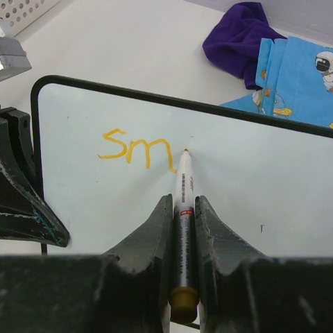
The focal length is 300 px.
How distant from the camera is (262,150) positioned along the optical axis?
7.22 inches

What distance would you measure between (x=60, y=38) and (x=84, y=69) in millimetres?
93

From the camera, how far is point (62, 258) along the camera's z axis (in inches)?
1.39

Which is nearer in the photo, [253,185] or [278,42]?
[253,185]

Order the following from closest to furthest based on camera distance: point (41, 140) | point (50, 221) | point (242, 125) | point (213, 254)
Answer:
point (213, 254) → point (242, 125) → point (41, 140) → point (50, 221)

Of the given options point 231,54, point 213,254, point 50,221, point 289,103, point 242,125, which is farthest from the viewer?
point 231,54

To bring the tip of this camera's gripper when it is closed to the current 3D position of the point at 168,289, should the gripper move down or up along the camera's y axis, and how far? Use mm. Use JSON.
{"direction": "down", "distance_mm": 20}

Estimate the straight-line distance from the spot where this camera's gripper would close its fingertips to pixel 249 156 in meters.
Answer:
0.063

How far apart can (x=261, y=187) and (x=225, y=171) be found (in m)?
0.026

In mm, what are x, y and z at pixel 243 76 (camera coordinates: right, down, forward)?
(123, -142, 466)

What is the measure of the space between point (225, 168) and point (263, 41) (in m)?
0.319

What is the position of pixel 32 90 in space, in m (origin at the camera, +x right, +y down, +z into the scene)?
(-0.099, -0.056, 0.232)

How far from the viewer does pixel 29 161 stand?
27.7cm

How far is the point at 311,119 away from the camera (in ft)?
1.306

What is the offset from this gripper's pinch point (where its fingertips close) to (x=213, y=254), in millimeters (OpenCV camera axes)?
(3, 5, -73)

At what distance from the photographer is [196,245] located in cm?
10.2

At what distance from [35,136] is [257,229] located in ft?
0.608

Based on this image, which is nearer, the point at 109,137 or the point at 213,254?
the point at 213,254

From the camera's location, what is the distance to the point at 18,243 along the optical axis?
0.355 m

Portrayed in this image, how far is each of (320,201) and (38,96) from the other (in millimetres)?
213

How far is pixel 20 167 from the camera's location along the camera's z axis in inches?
10.73

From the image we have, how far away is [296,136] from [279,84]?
0.928 feet

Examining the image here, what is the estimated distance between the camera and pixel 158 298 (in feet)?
0.231

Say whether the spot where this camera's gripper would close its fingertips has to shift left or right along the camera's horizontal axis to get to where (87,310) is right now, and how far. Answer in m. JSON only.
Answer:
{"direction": "left", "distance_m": 0.018}

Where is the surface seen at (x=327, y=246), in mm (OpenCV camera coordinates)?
(106, 53, 190)

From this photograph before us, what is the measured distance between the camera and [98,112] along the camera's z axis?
218 mm

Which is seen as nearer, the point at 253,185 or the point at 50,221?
the point at 253,185
